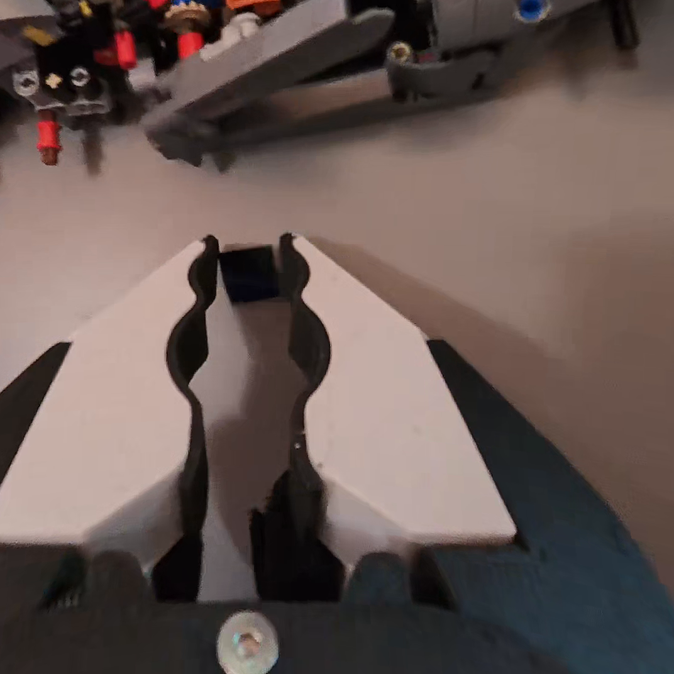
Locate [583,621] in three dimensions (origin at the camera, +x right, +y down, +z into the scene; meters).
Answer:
(0.025, 0.030, 0.063)

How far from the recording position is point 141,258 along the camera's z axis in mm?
154

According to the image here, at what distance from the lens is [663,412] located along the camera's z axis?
15.9 centimetres

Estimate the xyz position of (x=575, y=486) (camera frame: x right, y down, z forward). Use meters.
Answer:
(0.030, 0.019, 0.077)

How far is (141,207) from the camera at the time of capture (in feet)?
0.503

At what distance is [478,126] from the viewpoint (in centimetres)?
15.5

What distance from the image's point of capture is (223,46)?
110mm

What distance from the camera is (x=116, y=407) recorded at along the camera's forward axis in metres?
0.076

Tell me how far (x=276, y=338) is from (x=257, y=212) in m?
0.040

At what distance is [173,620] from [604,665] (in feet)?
0.143

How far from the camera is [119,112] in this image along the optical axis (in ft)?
0.497

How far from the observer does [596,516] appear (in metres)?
0.074

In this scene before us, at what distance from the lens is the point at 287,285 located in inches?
4.95

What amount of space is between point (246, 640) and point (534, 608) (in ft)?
0.105

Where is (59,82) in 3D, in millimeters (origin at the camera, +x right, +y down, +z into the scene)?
(-79, -72, 124)
